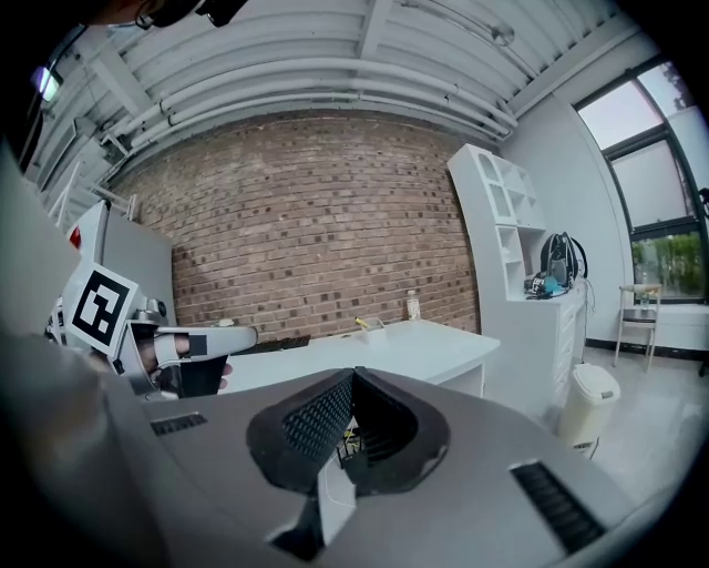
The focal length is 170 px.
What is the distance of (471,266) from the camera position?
3.812 feet

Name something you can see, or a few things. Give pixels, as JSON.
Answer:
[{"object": "box", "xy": [371, 325]}]

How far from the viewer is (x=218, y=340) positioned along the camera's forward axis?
131 mm

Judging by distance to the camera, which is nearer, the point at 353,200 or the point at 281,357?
the point at 281,357

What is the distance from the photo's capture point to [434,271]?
109.6 centimetres

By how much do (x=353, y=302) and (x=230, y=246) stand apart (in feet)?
2.697

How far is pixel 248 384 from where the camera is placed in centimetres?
46.6

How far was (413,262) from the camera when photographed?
3.502 ft

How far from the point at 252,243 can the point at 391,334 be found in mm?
935

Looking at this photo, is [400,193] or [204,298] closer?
[204,298]

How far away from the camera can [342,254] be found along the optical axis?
98.4 centimetres

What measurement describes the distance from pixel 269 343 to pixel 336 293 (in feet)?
1.555

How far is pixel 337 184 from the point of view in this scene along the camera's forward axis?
98.9 cm

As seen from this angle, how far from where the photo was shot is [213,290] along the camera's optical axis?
0.834 m

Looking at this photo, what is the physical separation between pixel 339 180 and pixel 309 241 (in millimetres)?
463

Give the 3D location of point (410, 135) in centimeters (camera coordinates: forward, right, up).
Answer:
(111.6, 46.7, 128.0)

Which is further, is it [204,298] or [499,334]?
[499,334]

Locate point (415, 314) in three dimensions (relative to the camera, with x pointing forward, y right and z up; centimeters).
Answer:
(94.7, 35.4, -17.1)
